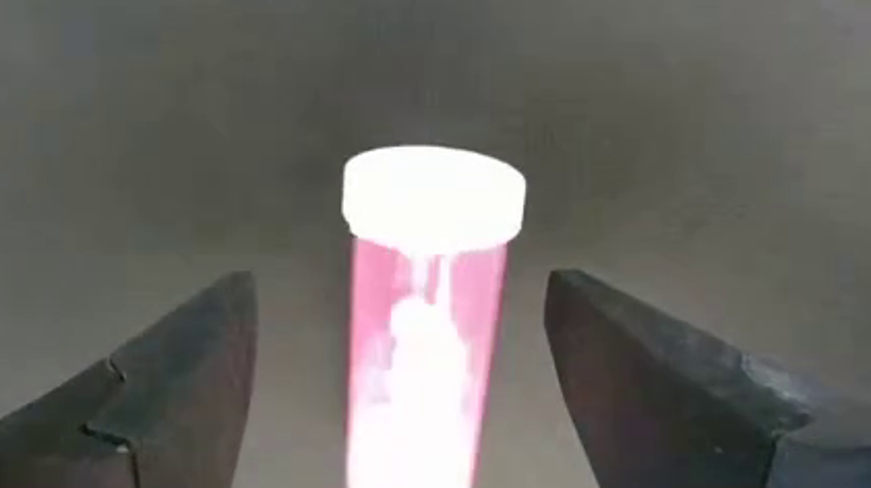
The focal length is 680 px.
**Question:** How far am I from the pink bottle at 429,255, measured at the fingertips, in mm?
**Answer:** roughly 18 millimeters

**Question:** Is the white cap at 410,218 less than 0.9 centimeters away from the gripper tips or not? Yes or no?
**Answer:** no

